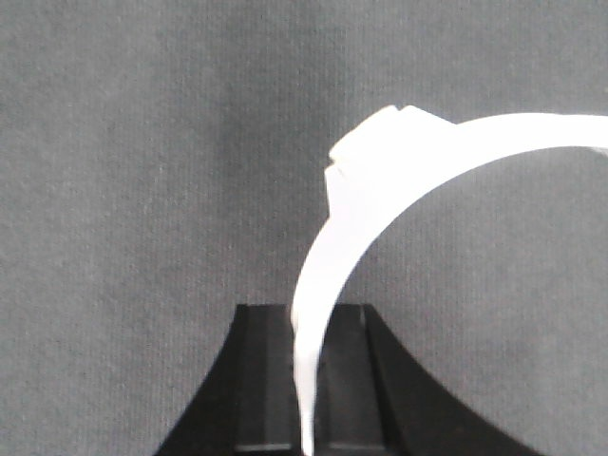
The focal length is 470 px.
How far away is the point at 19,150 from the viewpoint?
21.7 cm

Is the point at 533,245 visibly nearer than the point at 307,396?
No

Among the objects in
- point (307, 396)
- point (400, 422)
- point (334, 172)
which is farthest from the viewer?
point (334, 172)

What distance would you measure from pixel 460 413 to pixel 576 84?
206 millimetres

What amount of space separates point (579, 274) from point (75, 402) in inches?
9.37

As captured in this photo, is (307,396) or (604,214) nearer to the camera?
(307,396)

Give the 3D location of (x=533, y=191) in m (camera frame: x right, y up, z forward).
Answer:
(0.108, 0.010, 0.223)

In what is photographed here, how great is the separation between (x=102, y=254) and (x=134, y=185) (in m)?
0.034

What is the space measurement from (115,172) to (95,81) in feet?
0.143

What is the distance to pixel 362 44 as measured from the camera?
22.3cm

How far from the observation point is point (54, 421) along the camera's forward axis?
212 millimetres

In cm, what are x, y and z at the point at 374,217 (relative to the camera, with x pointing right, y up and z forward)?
(1.5, -0.1, 9.9)

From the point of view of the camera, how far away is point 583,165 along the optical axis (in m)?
0.224

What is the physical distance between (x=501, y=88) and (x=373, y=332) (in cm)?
17.0

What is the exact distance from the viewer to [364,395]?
0.088 m

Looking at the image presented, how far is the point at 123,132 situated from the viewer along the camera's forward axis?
0.219m

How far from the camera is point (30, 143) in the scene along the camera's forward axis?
8.56 inches

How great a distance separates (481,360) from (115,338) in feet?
0.553

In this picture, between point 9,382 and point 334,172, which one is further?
point 9,382

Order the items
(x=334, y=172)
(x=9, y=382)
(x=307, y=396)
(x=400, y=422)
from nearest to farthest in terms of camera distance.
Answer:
(x=400, y=422), (x=307, y=396), (x=334, y=172), (x=9, y=382)

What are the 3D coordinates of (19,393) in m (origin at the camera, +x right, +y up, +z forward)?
(-0.127, -0.081, 0.212)

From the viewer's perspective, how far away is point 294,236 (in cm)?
21.9

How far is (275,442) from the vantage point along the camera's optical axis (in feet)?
0.259
